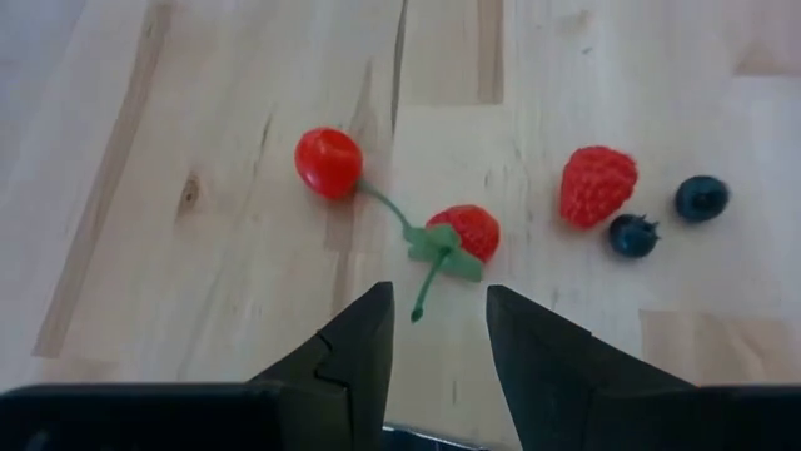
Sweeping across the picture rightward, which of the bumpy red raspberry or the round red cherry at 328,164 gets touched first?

the round red cherry

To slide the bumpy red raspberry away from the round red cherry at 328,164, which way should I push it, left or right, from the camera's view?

right

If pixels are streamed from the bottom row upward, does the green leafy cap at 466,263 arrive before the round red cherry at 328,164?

yes

